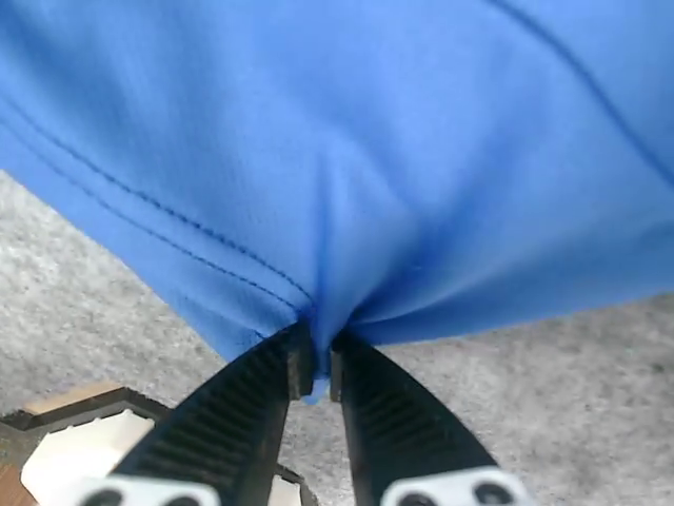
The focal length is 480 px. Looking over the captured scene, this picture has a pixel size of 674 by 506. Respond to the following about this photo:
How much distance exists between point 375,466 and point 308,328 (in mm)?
47

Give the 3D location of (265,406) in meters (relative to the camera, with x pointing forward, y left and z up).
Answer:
(0.098, 0.013, -0.032)

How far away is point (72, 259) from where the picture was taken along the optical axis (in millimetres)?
122

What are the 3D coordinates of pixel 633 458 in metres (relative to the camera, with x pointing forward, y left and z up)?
(0.135, -0.086, -0.059)

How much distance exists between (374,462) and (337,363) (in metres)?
0.036

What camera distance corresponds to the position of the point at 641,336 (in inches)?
4.25

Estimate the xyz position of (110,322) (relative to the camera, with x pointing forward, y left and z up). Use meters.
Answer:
(0.135, 0.062, -0.021)

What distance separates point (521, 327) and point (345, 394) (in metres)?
0.043

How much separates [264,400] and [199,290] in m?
0.036

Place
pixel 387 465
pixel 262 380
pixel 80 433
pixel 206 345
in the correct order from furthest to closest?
pixel 80 433, pixel 206 345, pixel 262 380, pixel 387 465

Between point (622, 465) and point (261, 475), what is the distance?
0.361 ft

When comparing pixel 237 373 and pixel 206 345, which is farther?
pixel 206 345

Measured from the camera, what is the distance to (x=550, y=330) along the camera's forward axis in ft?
0.358

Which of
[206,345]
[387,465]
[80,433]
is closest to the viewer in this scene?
[387,465]

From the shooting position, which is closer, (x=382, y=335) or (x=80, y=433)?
(x=382, y=335)

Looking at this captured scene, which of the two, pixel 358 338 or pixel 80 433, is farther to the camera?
pixel 80 433

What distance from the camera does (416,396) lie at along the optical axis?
98 mm

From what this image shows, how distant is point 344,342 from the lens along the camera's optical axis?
0.120 metres

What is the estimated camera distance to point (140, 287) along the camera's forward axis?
0.121 m

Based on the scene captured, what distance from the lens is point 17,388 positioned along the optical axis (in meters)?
0.168

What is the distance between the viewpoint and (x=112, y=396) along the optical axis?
0.528ft

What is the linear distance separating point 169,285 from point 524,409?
0.099 metres

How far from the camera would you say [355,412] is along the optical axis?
0.097 meters
